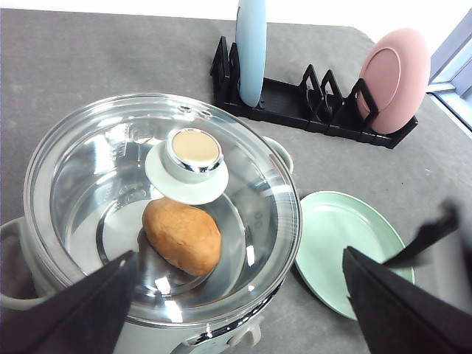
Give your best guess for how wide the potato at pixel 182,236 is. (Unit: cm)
6.1 cm
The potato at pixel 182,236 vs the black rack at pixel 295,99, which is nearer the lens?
the potato
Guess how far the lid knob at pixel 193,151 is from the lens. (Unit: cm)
26.7 cm
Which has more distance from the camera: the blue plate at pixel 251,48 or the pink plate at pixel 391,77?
the pink plate
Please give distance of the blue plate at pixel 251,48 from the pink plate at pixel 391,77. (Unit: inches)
11.3 in
